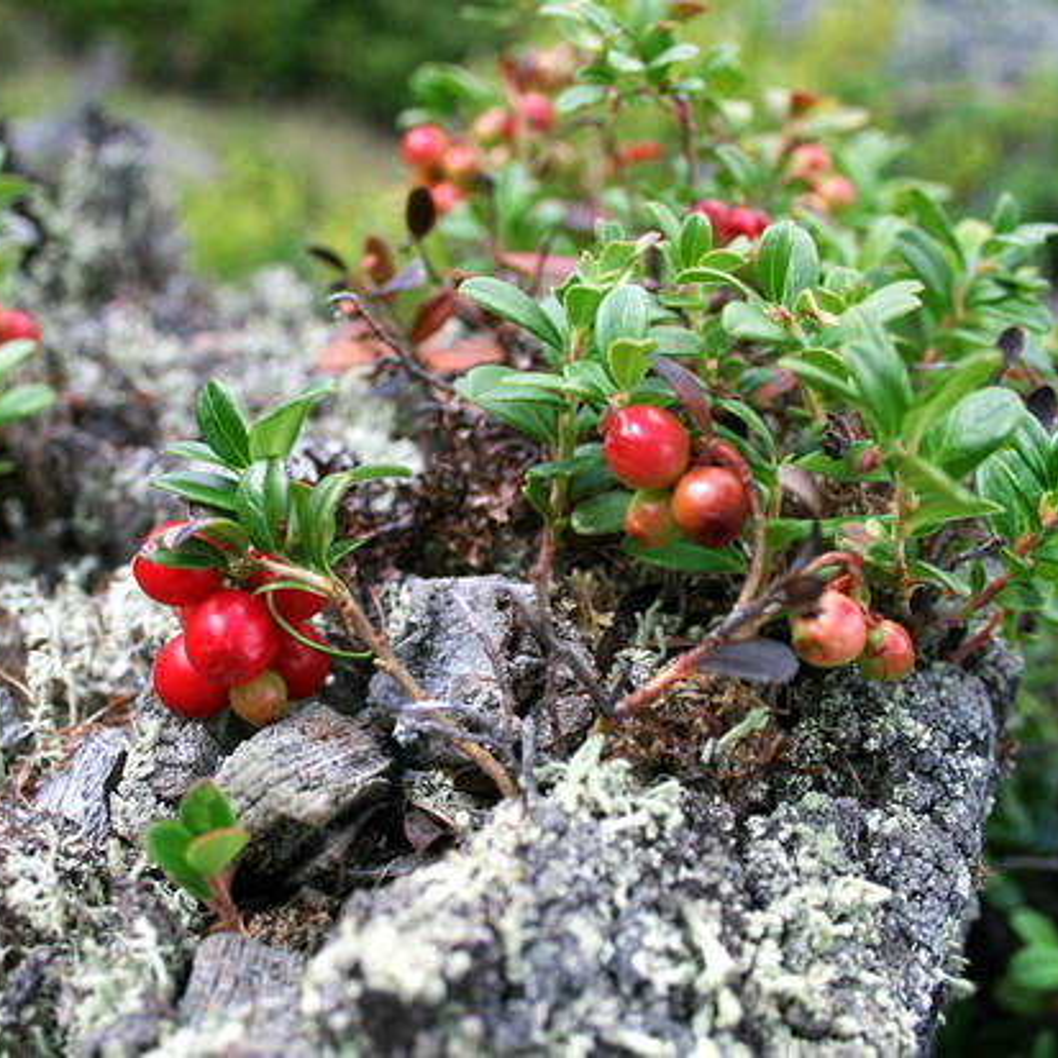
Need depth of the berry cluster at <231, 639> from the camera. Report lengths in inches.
5.0 in

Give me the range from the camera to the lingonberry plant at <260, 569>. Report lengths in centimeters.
13.0 cm

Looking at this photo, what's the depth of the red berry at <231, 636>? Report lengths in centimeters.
12.6 cm

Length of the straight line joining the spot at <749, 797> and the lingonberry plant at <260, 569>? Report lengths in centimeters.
5.0 cm

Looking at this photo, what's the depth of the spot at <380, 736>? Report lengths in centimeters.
13.5 cm

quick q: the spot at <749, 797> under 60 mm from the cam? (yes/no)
no

